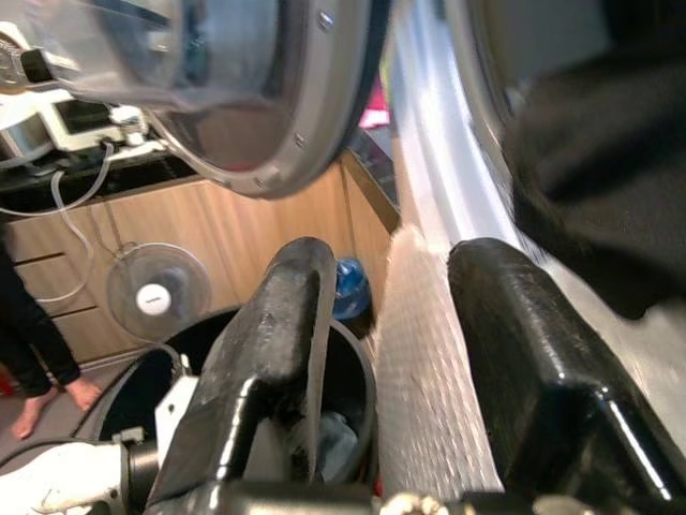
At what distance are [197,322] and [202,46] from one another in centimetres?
35.1

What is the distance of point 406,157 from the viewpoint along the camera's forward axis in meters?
0.274

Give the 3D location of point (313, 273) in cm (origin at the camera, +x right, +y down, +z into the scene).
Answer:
(-0.5, 0.4, 7.6)

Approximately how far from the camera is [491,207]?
0.750 feet

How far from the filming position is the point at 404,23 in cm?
24.9

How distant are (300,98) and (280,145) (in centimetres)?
4.8

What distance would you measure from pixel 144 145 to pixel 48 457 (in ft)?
3.659

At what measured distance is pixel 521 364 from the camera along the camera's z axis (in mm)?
64

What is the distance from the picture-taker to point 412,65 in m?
0.254

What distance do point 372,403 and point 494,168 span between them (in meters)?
0.285

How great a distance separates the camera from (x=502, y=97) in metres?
0.223

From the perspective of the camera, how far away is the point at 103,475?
286mm

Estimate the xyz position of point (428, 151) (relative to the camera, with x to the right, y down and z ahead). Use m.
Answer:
(0.051, -0.061, 0.260)

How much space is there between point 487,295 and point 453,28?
19.1 centimetres

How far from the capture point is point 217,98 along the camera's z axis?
0.948ft

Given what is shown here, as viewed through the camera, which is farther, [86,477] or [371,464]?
[371,464]

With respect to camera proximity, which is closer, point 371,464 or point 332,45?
point 332,45

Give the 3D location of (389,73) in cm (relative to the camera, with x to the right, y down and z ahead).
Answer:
(2.8, -11.0, 26.5)

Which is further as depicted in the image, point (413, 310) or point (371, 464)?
point (371, 464)

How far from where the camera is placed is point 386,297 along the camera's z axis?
361mm

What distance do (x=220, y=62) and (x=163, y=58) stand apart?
36 millimetres
